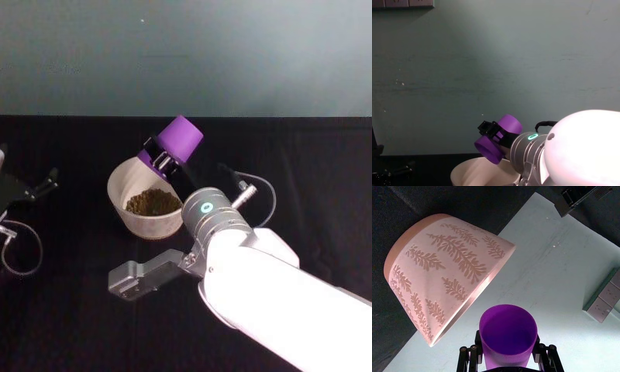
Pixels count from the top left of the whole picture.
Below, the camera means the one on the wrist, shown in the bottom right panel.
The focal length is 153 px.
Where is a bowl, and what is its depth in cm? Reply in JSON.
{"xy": [446, 271], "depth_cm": 11.1}
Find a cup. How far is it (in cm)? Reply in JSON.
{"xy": [507, 334], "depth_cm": 16.5}
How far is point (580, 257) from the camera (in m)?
0.74
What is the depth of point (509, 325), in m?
0.16
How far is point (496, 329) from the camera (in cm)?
16.4
